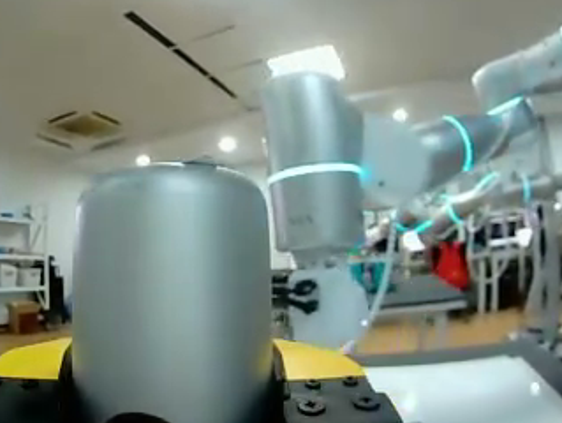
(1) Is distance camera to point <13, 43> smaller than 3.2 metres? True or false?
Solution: true
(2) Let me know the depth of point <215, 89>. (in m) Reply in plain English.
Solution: Around 3.55 metres.
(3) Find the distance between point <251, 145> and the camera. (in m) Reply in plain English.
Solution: I'd estimate 5.24 metres.
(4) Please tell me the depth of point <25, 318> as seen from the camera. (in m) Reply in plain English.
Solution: Somewhere near 3.57 metres.
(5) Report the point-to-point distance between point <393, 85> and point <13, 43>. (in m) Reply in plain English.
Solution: My estimate is 3.68 metres.
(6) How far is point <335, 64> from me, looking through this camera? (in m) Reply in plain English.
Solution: 3.28 metres.
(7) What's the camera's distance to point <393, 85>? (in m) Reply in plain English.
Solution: About 3.79 metres from the camera.
